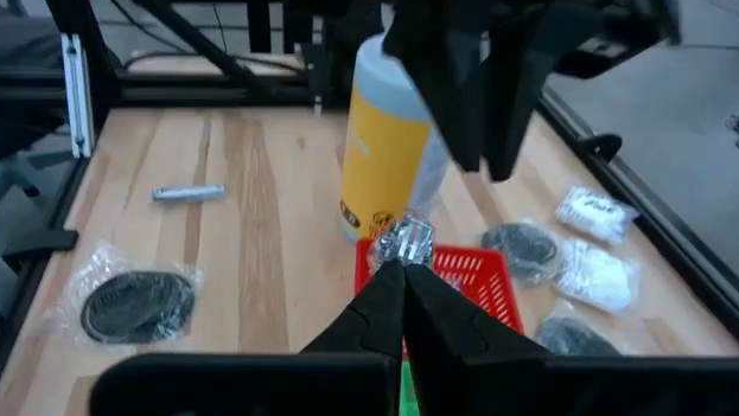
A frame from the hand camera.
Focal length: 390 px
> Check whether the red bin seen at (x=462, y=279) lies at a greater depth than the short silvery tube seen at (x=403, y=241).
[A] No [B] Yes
[B] Yes
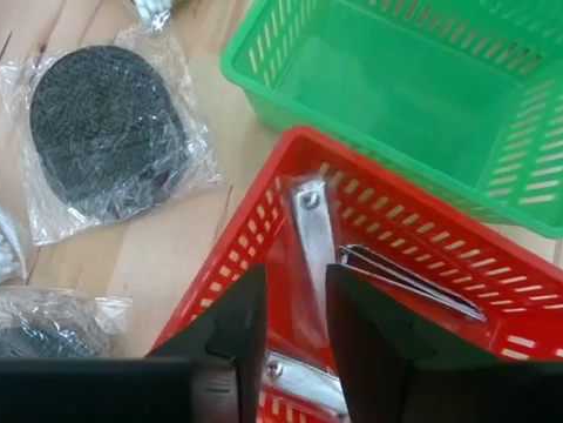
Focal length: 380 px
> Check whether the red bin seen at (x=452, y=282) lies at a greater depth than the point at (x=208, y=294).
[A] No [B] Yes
[B] Yes
